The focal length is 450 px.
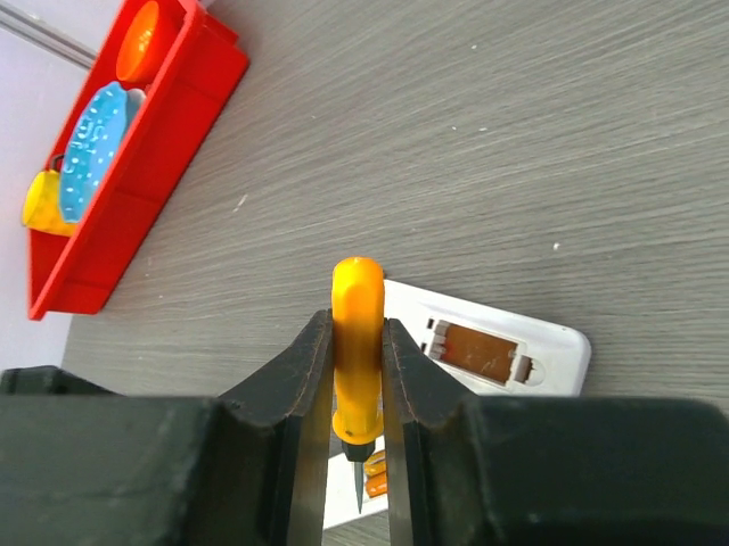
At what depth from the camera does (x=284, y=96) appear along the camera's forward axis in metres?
0.429

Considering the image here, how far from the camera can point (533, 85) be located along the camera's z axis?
257 millimetres

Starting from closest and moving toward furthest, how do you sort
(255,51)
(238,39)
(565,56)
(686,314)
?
(686,314) → (565,56) → (255,51) → (238,39)

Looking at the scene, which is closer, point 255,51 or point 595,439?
point 595,439

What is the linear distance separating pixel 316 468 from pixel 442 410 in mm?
25

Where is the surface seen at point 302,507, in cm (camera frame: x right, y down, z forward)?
(-0.9, 3.4, 6.5)

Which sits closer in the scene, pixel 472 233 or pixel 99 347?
pixel 472 233

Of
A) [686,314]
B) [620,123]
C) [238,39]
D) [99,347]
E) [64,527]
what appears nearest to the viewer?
[64,527]

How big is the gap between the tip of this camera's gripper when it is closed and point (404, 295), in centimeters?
11.3

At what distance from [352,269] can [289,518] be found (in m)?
0.072

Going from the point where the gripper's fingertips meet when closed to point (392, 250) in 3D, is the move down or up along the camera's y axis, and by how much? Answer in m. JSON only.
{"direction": "up", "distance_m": 0.032}

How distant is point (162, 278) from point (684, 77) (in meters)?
0.496

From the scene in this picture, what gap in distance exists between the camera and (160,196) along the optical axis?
53.2 centimetres

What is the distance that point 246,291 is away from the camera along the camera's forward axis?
0.393 metres

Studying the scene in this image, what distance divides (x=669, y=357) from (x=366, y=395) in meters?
0.133

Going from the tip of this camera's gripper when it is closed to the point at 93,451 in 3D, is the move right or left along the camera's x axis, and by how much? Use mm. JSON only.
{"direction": "left", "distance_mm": 16}

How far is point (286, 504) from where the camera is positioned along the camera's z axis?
60 mm

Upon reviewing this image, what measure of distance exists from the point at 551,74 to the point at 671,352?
162mm

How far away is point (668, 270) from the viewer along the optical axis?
0.632 feet

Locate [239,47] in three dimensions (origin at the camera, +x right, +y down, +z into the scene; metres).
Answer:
(-0.147, -0.263, 0.516)

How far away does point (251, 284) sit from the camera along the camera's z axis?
0.392 metres

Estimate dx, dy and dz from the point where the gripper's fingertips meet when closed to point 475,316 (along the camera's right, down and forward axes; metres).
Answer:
(0.059, 0.005, 0.078)

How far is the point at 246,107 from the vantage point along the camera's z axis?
1.545ft

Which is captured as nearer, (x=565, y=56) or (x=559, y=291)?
(x=559, y=291)

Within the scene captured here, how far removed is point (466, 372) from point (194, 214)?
378 millimetres

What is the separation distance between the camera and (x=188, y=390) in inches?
16.43

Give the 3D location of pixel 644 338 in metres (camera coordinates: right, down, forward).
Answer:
(0.121, 0.029, 0.193)
